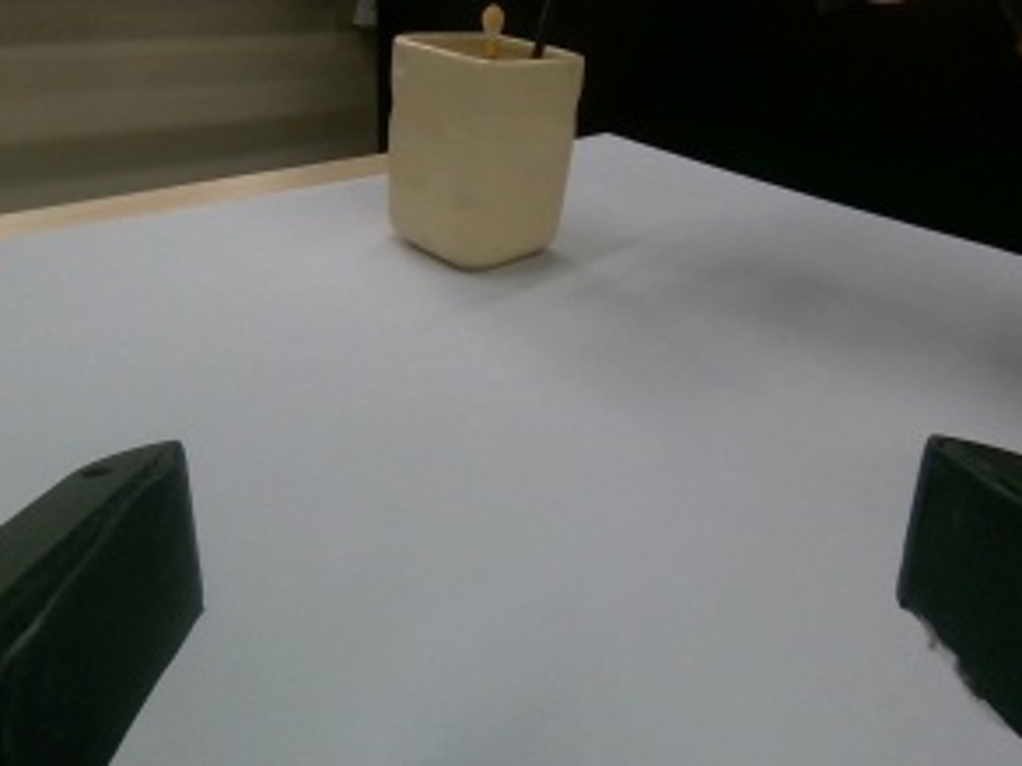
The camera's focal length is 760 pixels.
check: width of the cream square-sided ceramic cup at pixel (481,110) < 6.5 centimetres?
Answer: no
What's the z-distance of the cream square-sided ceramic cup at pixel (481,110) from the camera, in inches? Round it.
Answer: 15
